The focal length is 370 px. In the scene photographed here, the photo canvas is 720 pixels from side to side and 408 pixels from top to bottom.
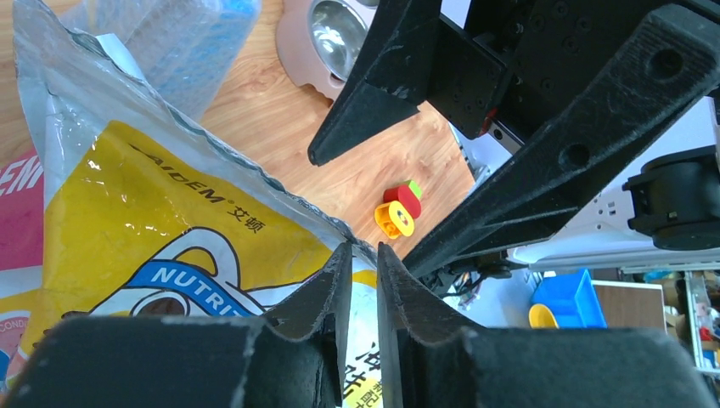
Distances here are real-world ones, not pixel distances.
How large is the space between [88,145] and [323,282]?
101mm

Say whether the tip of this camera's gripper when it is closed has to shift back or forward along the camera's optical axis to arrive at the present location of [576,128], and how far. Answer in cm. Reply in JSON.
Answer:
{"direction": "back", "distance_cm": 3.5}

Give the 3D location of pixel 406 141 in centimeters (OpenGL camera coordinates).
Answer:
(7.3, 12.2, -67.8)

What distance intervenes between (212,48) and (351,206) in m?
0.330

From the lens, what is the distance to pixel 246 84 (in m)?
0.458

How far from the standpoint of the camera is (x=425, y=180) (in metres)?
0.701

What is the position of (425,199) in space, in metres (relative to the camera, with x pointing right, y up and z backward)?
(0.110, 0.016, -0.689)

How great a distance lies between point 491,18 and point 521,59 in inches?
1.18

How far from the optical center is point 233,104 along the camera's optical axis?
44.0cm

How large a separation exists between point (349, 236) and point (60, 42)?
11.1 cm

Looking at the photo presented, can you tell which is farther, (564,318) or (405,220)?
(564,318)

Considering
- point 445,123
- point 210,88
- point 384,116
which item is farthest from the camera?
point 445,123

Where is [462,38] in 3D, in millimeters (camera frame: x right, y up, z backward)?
(44, 78, -169)

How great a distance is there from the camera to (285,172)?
47.4 cm

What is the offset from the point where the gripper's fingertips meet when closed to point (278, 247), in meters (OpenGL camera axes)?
(-0.038, -0.001, -0.017)

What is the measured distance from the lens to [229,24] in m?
0.230

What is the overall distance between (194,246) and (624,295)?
3934 millimetres

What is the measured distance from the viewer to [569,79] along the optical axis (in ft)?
0.449

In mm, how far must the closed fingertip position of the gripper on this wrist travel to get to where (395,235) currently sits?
441

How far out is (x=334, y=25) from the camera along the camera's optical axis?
55.5cm

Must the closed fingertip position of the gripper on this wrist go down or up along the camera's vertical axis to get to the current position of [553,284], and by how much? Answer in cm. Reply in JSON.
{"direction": "down", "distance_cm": 18.1}

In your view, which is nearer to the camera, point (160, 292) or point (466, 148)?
point (160, 292)

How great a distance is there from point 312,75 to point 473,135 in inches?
14.15

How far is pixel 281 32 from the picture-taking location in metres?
0.500

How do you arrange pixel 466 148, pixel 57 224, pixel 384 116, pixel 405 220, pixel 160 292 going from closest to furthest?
pixel 57 224 < pixel 160 292 < pixel 384 116 < pixel 405 220 < pixel 466 148

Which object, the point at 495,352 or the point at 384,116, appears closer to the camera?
the point at 495,352

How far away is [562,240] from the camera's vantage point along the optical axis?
499 millimetres
